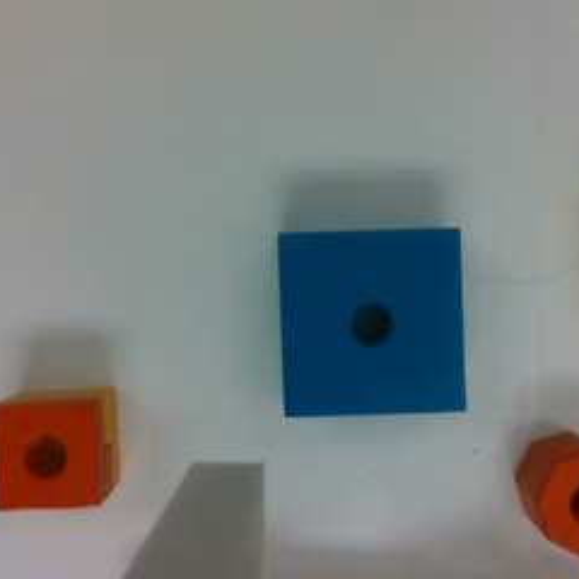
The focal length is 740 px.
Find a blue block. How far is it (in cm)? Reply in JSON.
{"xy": [370, 297], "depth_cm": 28.0}
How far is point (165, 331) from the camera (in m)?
0.308
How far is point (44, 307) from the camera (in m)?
0.307
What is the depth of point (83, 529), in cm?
31.0
